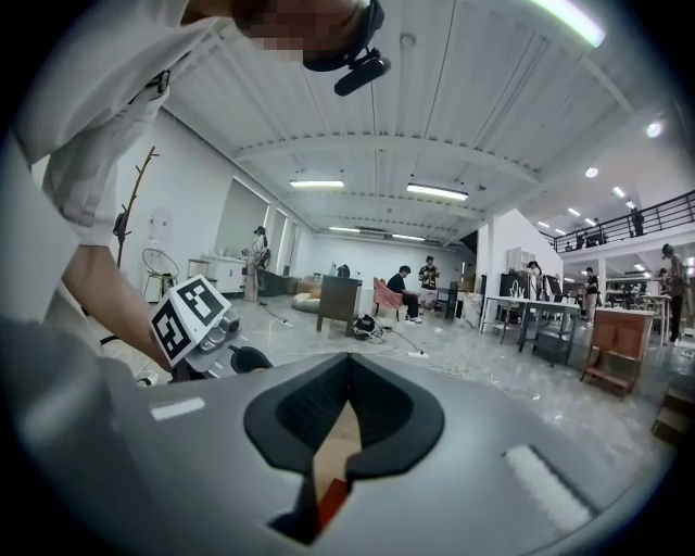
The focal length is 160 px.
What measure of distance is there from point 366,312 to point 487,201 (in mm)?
3799

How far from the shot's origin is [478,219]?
3.419m

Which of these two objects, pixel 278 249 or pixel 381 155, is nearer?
pixel 381 155

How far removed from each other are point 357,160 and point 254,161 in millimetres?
2145

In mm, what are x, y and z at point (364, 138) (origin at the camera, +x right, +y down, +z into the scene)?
(203, -1974, 1991)

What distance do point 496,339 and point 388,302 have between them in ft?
7.414

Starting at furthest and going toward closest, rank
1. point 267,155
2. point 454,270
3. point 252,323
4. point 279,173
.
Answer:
1. point 454,270
2. point 279,173
3. point 267,155
4. point 252,323

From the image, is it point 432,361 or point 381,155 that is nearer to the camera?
point 432,361

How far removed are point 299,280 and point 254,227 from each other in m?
1.927

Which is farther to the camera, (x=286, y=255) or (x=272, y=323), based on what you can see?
(x=286, y=255)

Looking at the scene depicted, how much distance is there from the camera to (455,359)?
154.8 centimetres

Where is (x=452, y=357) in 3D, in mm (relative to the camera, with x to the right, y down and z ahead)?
(1189, 983, 1616)

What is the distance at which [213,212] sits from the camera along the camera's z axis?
247.5cm

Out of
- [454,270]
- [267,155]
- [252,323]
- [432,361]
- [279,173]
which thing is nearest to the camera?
[432,361]

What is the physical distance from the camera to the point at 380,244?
4.636 meters

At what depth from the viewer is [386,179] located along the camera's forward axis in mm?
3085

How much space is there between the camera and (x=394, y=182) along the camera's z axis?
3.142 meters

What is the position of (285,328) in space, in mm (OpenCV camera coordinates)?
(-853, 715, 2001)

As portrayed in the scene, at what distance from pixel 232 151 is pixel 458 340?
5.243 m

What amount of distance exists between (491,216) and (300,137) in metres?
4.318

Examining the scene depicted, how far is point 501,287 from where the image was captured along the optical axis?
2.831 meters

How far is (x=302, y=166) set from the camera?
2.949 metres

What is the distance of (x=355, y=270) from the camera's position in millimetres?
4670
